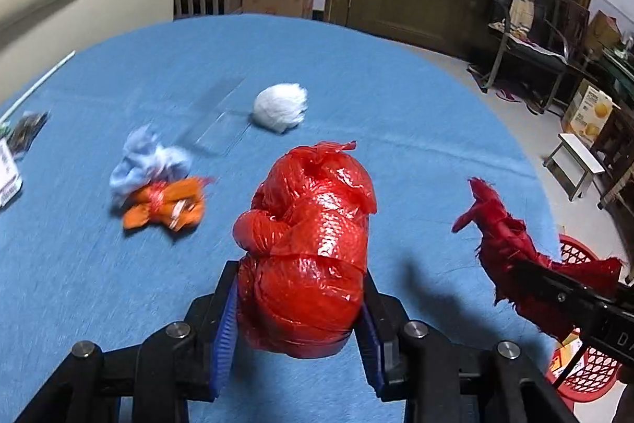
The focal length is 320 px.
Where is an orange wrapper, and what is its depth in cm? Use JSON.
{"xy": [165, 208], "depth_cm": 24.4}
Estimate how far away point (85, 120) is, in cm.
36.0
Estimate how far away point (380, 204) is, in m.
0.288
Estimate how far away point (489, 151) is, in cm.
36.4
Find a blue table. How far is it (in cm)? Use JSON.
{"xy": [94, 278], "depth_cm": 21.4}
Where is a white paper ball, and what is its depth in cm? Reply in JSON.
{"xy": [279, 106], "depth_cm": 33.4}
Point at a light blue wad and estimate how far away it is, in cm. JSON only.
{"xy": [146, 163], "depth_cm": 23.4}
